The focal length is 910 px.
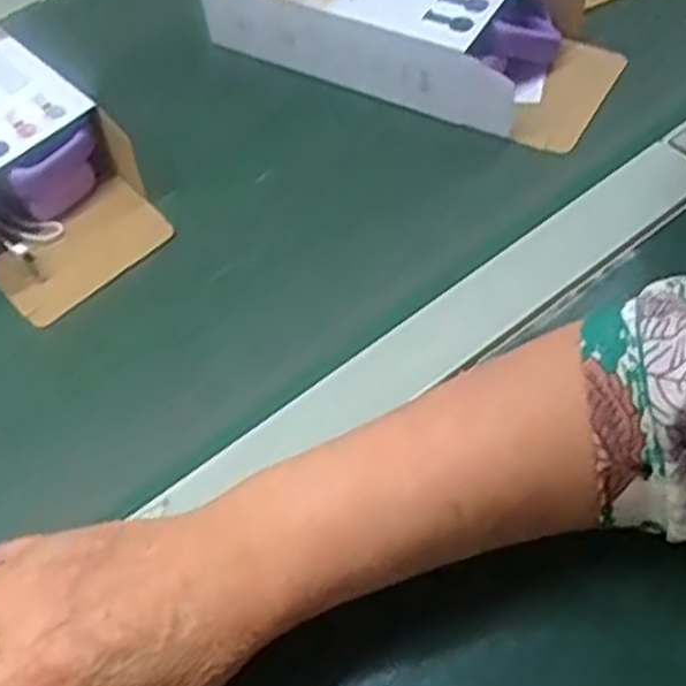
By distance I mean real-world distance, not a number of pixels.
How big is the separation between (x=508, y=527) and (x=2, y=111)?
353mm

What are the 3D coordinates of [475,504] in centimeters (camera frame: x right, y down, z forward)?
(4.8, 5.8, 33.1)

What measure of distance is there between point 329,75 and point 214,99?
0.236ft

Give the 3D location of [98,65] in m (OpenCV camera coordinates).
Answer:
(-0.159, -0.180, 0.582)

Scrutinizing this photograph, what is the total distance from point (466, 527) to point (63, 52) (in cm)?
43.0

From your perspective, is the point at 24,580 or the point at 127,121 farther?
the point at 127,121

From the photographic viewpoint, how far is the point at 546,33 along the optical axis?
51.1 centimetres

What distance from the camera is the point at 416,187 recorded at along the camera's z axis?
51.4 cm

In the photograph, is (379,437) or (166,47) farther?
(166,47)

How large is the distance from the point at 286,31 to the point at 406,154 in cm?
10.9

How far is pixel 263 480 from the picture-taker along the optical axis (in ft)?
1.138

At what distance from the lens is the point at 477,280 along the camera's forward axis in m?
0.458

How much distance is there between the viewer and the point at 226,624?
32.6 cm

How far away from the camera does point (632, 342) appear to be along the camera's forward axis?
0.332m

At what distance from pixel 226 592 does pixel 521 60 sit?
0.345 m

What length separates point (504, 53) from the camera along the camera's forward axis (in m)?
0.511

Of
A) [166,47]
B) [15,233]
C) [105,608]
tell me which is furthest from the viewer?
[166,47]

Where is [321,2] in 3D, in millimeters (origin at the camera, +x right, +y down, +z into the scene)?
(-12, -195, 513)

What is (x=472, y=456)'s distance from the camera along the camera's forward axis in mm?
327

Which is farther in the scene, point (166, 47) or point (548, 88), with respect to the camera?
point (166, 47)

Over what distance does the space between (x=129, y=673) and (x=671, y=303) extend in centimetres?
23.2

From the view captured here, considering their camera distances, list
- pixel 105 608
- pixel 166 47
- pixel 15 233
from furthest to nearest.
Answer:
1. pixel 166 47
2. pixel 15 233
3. pixel 105 608

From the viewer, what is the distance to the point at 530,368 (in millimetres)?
340
